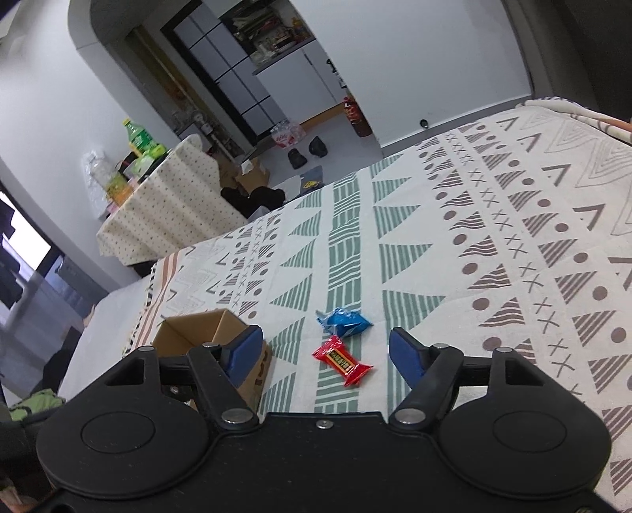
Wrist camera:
### camera to the point at x=192, y=296 distance pls
Answer in inches.
25.1 inches.

### How do the point at x=87, y=301 and the point at x=529, y=96 compare, which is closer to the camera?
That would be the point at x=529, y=96.

### How far away does the point at x=196, y=310 sit from the point where this was shot in inches?
Close to 22.9 inches.

### What's the distance between the point at x=196, y=310 and the point at x=192, y=296 in inches?
Estimated: 2.6 inches.

